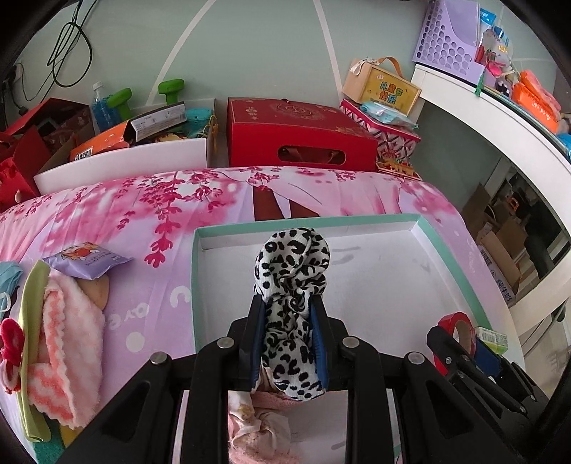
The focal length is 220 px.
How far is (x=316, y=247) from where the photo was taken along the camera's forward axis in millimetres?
121

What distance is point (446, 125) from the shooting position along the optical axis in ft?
2.250

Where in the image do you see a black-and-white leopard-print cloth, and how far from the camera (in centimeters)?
(292, 264), 11.5 centimeters

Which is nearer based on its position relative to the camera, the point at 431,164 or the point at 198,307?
the point at 198,307

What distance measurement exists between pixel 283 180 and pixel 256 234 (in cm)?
13.0

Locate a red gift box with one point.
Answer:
(300, 136)

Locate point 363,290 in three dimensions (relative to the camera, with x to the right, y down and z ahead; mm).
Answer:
(81, 45, 212)

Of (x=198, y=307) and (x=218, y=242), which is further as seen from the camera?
(x=218, y=242)

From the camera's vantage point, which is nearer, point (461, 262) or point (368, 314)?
point (368, 314)

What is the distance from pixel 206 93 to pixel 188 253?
1.711ft

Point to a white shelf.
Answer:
(500, 107)

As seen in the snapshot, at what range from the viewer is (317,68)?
0.483 m

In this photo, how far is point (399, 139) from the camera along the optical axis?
502 millimetres

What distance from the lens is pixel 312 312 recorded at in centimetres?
10.1

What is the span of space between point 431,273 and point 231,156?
378 millimetres

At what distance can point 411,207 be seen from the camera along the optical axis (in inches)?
12.81

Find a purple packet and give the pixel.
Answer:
(86, 262)

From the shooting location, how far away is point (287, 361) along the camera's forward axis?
88 millimetres

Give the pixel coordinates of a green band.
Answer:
[32,339]

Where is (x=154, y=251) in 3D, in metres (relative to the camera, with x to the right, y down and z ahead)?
(-0.138, 0.006, 0.204)

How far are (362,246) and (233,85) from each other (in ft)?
1.822

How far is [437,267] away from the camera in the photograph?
0.245 metres
